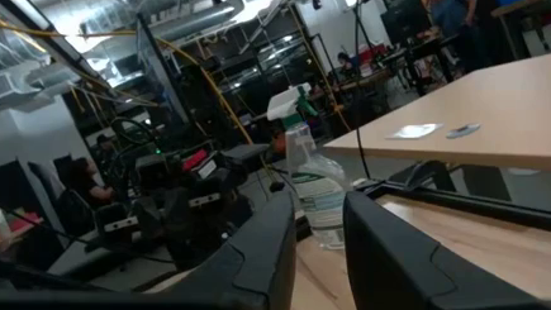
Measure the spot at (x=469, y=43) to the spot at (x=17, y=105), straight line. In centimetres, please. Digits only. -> 535.4
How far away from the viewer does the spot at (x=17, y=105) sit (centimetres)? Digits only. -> 521.0
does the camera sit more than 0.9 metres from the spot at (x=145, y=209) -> no
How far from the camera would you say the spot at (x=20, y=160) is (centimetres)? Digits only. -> 515.0
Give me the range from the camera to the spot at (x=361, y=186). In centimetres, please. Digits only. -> 92.5
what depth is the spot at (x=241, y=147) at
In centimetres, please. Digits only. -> 157.0
